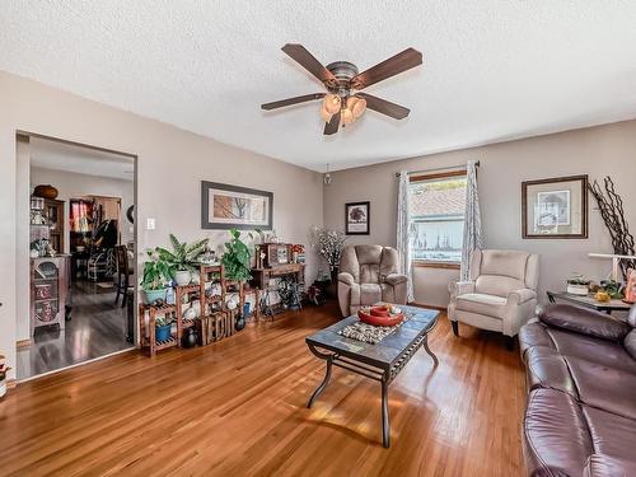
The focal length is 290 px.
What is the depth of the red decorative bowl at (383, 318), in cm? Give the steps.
Edges: (358, 317), (403, 319)
True size ≈ 35.8 cm
Apparent size = √((403 - 358)² + (319 - 317)²) = 45 px
Distance = focal length · true size / apparent size = 290 · 35.8 / 45 = 230.7 cm
